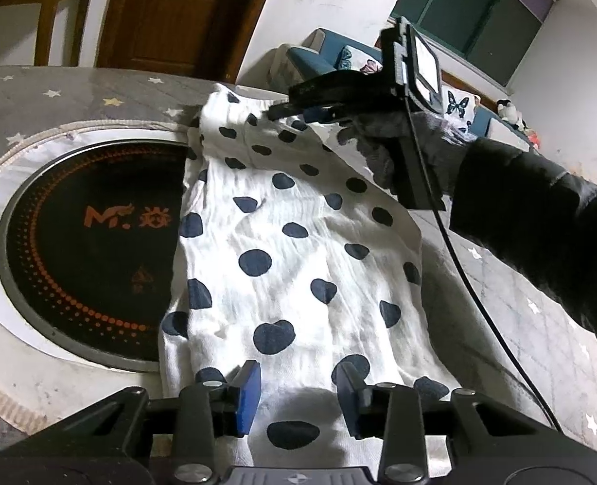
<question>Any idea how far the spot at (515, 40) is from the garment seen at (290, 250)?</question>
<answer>401.0 cm</answer>
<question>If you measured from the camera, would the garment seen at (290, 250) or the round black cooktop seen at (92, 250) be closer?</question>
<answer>the round black cooktop</answer>
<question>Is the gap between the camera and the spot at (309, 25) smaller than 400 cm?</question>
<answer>yes</answer>
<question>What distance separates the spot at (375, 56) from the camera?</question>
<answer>199.2 cm</answer>
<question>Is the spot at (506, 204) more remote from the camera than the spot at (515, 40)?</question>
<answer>no</answer>
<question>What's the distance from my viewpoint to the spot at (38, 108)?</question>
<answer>29.1 cm</answer>
